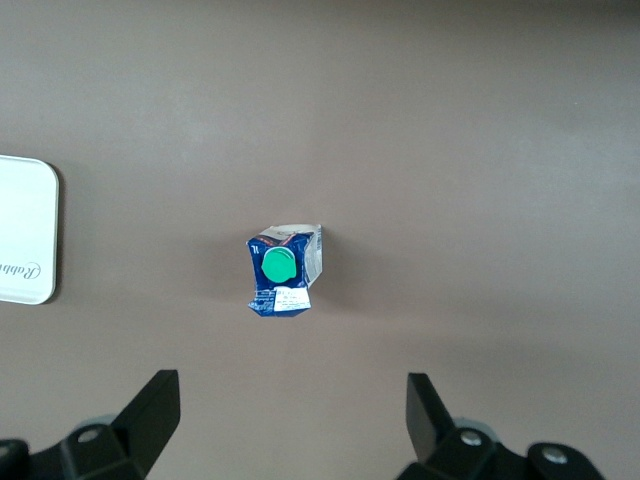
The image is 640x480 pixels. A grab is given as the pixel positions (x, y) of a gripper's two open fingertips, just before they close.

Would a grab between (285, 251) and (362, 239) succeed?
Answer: No

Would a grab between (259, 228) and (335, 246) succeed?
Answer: No

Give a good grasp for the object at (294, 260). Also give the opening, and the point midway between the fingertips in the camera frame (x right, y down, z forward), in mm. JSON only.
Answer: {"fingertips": [[249, 275], [318, 273]], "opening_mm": 71, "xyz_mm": [-40, 34, 398]}

